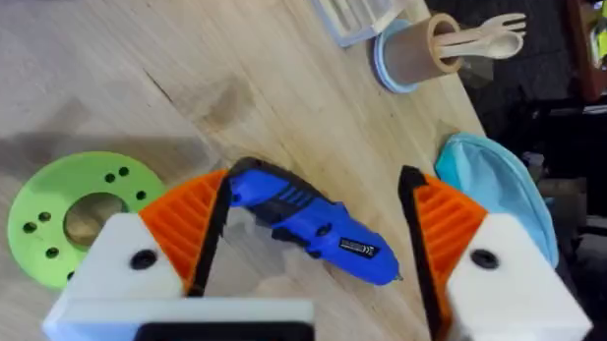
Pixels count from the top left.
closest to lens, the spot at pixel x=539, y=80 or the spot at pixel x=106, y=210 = spot at pixel x=106, y=210
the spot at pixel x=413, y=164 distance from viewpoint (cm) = 42.9
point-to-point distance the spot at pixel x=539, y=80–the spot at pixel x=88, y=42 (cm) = 284.1
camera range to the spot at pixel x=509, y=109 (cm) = 219.0
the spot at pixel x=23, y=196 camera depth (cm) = 20.5
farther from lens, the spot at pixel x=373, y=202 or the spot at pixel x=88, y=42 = spot at pixel x=373, y=202
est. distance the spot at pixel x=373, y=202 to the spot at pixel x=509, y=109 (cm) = 219.4
